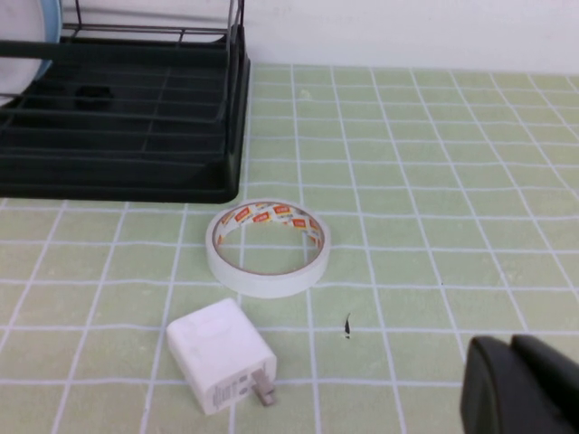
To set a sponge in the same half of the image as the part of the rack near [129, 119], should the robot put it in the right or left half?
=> left
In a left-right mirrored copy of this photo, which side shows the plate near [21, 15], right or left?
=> right
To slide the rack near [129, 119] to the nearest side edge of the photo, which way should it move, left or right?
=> left
